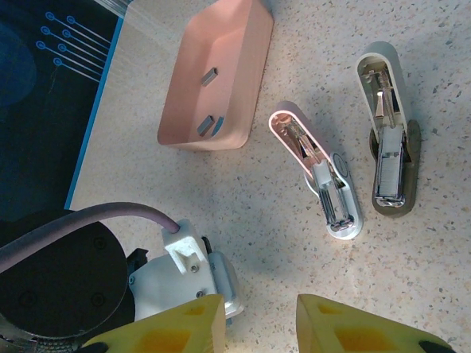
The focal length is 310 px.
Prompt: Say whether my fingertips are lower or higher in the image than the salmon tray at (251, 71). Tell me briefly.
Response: In the image, the fingertips appear lower than the salmon tray at (251, 71).

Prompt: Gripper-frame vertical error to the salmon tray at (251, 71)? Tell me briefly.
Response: Around 4.3 centimetres up, I think.

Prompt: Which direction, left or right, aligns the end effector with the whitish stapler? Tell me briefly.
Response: That's right.

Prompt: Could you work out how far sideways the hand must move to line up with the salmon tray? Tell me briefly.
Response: About 0.8 centimetres to the left, I think.

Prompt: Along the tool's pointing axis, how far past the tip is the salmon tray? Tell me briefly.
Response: It's 28.3 centimetres.

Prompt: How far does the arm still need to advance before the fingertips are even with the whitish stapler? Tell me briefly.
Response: 13.7 centimetres.

